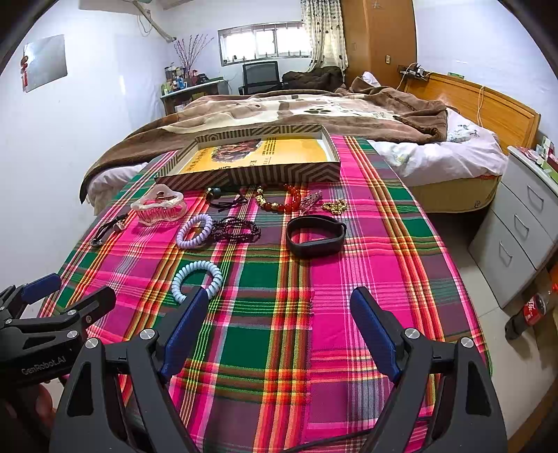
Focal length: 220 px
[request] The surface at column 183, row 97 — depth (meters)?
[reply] 2.022 m
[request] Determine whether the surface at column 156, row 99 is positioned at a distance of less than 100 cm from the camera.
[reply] no
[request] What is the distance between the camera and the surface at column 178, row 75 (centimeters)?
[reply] 192.1 cm
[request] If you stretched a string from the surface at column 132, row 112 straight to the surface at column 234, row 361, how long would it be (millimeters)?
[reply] 2233 mm
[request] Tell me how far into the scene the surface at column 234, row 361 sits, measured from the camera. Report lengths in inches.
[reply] 5.8 in
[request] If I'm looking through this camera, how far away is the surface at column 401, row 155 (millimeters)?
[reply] 566 mm
